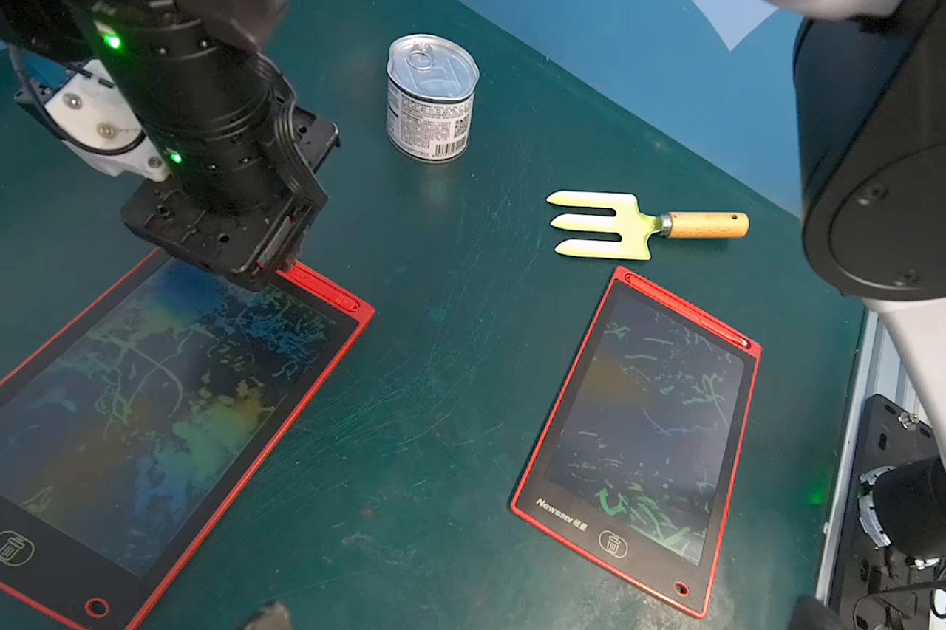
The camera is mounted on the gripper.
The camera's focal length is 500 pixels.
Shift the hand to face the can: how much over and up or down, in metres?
The sideways and vertical offset from the gripper's axis to the can is 0.08m left and 0.08m up.

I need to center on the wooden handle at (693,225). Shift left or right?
The lateral correction needed for the wooden handle at (693,225) is to the right.

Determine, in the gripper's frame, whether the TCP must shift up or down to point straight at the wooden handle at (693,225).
In the gripper's frame, pointing straight at the wooden handle at (693,225) requires the gripper to move down.

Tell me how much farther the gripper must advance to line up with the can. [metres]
To be level with the can, the gripper must still advance 0.38m.

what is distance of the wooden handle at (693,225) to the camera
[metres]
The wooden handle at (693,225) is at a depth of 0.46m.

